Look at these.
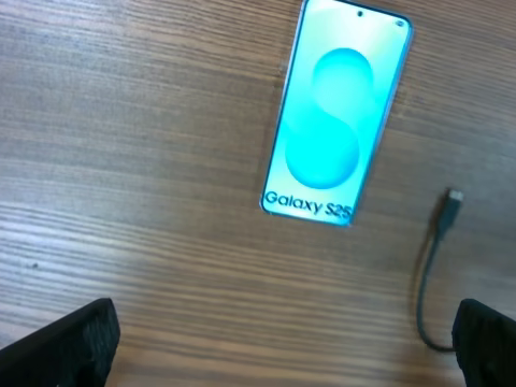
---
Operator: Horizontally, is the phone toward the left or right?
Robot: right
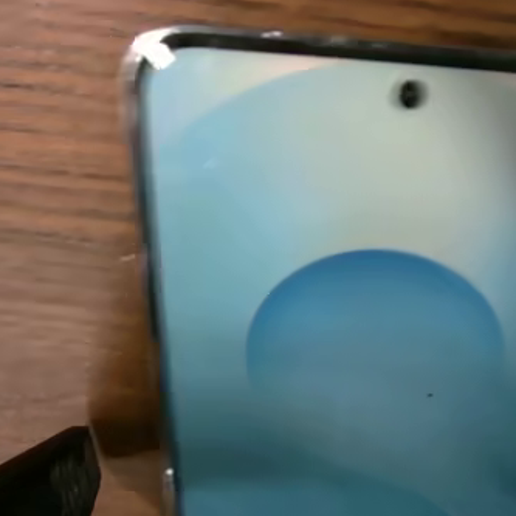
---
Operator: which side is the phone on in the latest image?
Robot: right
